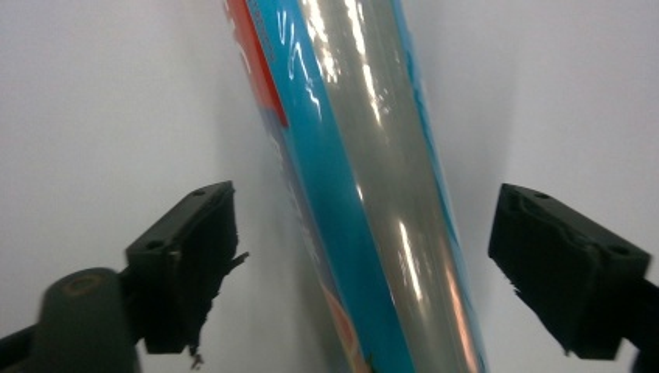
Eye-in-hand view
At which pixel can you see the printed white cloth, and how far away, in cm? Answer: I'd need a view that shows the printed white cloth, and this one doesn't.
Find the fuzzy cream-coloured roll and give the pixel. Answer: I can't find the fuzzy cream-coloured roll in this picture.
